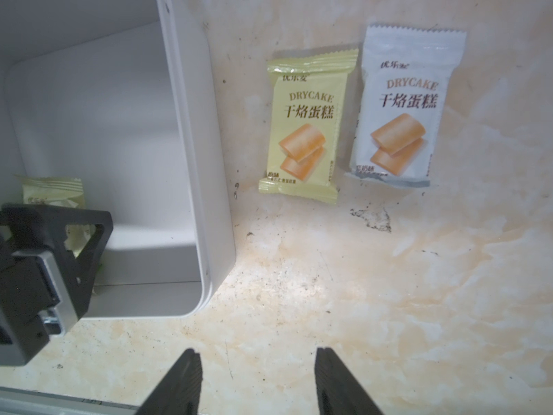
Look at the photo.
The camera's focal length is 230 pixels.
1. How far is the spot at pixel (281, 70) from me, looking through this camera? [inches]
Approx. 5.9 in
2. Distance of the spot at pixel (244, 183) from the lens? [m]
Approx. 0.176 m
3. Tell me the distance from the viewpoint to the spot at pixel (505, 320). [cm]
Approx. 17.1 cm
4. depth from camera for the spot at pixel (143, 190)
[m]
Approx. 0.180 m
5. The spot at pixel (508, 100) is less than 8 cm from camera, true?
No
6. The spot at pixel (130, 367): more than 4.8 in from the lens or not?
Yes
